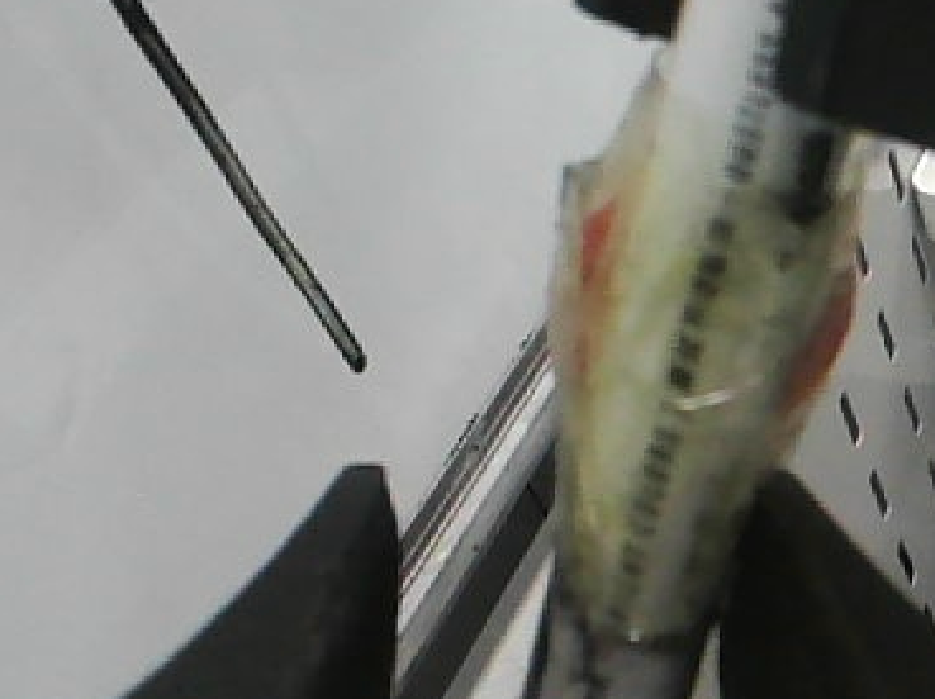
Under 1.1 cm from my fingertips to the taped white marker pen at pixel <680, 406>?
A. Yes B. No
B. No
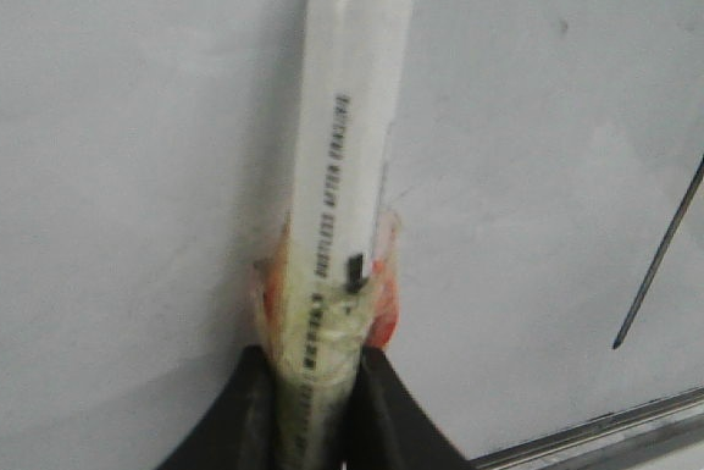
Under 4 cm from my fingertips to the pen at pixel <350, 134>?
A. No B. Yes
A. No
